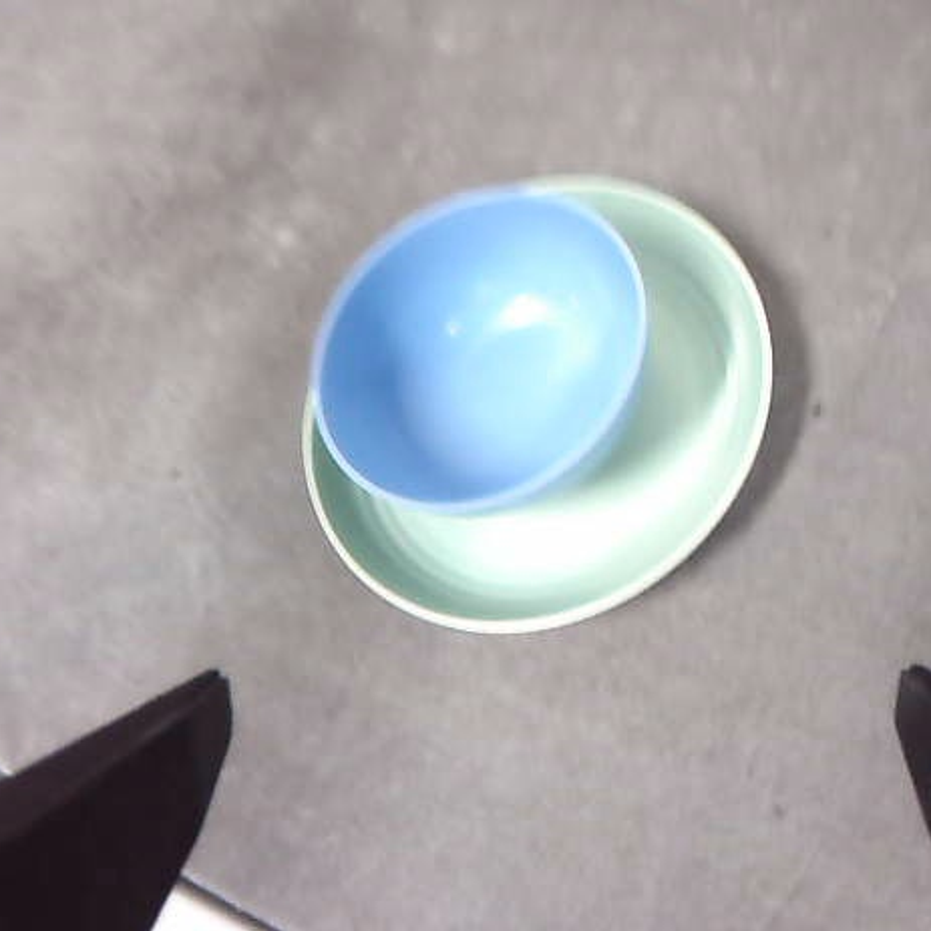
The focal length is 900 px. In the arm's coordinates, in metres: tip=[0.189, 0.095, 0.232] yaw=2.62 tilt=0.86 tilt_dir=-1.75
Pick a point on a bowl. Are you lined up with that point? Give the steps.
Bowl: pixel (481, 348)
Where the gripper would land if lowered straight down: (790, 818)
Offset right in the picture ≈ -0.114 m
Offset up in the picture ≈ 0.198 m
Picture right, in the arm's axes = (cos(yaw), sin(yaw)) = (cos(2.62), sin(2.62)) = (-0.867, 0.498)
Picture up, in the arm's axes = (-sin(yaw), cos(yaw)) = (-0.498, -0.867)
Move = offset right × picture right + offset up × picture up = -0.114 × (-0.867, 0.498) + 0.198 × (-0.498, -0.867) = (0.000, -0.228) m
Target = tip + move = (0.189, 0.095) + (0.000, -0.228) = (0.189, -0.133) m
Distance to move = √(0.000² + (-0.228)²) = 0.228 m
Lined up (within 0.02 m)? 0.228 ≥ 0.02, so no
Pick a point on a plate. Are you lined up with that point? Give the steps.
Plate: pixel (688, 463)
Where the gripper would land if lowered straight down: (790, 818)
Offset right in the picture ≈ -0.025 m
Offset up in the picture ≈ 0.131 m
Picture right, in the arm's axes = (cos(yaw), sin(yaw)) = (cos(2.62), sin(2.62)) = (-0.867, 0.498)
Picture up, in the arm's axes = (-sin(yaw), cos(yaw)) = (-0.498, -0.867)
Move = offset right × picture right + offset up × picture up = -0.025 × (-0.867, 0.498) + 0.131 × (-0.498, -0.867) = (-0.044, -0.126) m
Target = tip + move = (0.189, 0.095) + (-0.044, -0.126) = (0.145, -0.031) m
Distance to move = √((-0.044)² + (-0.126)²) = 0.133 m
Lined up (within 0.02 m)? 0.133 ≥ 0.02, so no
